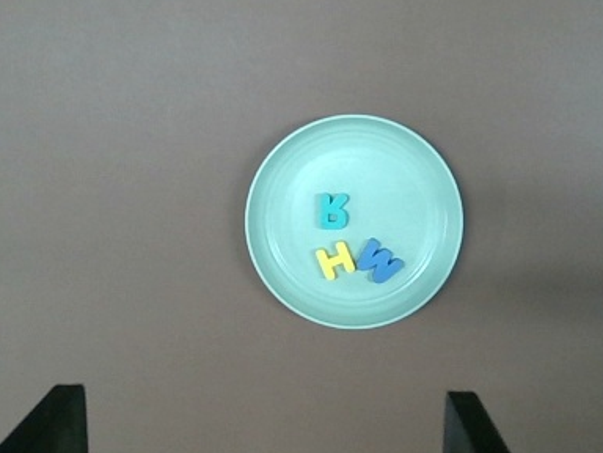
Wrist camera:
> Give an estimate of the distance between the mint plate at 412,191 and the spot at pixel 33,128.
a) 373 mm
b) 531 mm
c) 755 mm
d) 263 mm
a)
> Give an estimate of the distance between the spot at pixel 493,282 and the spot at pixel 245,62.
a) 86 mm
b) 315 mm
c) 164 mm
b)
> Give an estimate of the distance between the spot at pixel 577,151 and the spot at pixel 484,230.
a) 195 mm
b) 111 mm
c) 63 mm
b)
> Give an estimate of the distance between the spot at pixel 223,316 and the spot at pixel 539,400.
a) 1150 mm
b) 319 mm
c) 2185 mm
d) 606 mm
b)
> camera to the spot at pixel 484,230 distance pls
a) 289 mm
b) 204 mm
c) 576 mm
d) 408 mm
c)
